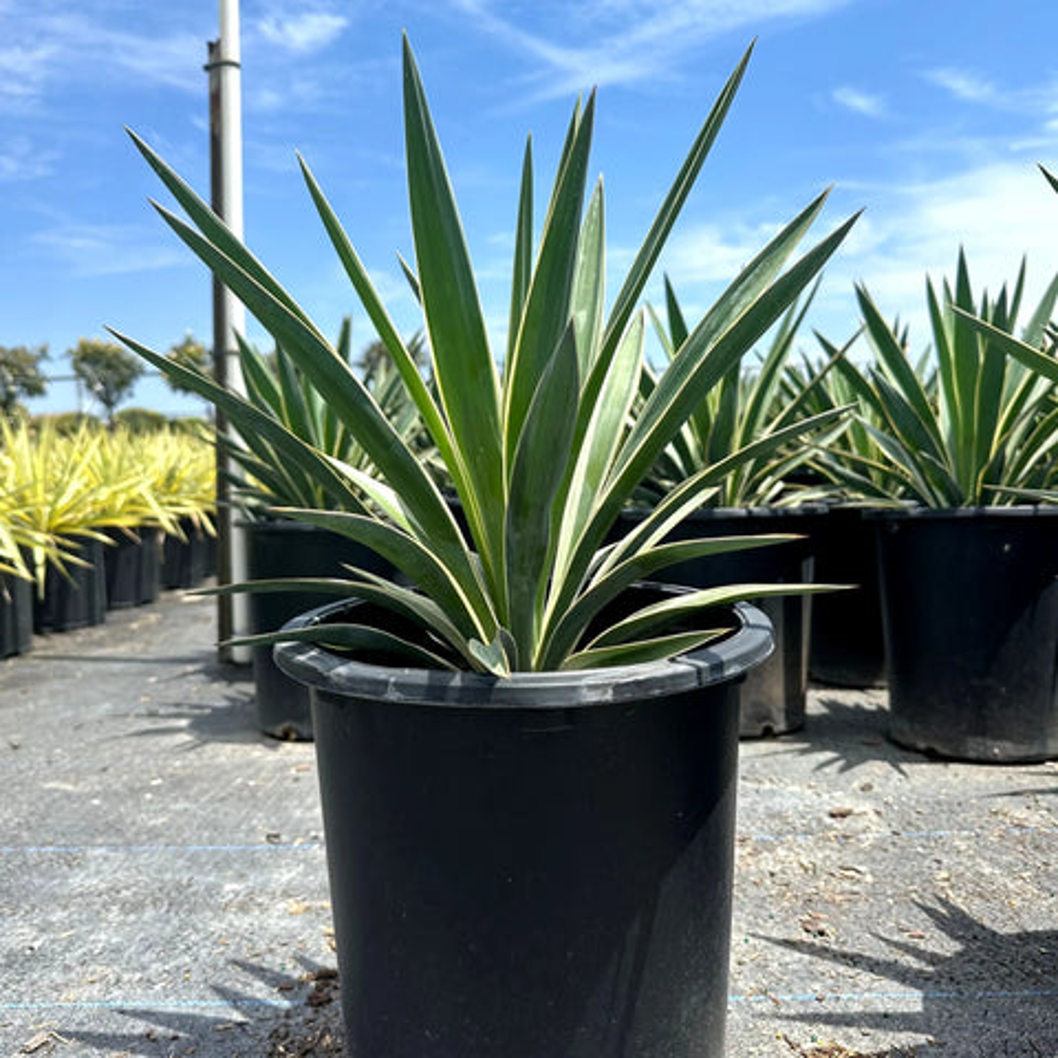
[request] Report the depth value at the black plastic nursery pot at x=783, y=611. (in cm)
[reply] ~158 cm
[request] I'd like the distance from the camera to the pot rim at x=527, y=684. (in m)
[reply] ~0.93 m
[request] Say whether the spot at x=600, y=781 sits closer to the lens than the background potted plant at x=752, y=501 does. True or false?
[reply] True
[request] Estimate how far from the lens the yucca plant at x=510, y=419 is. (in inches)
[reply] ~39 in
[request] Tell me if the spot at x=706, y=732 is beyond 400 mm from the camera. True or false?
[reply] True
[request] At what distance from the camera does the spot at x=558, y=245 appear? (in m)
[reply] ~0.98 m
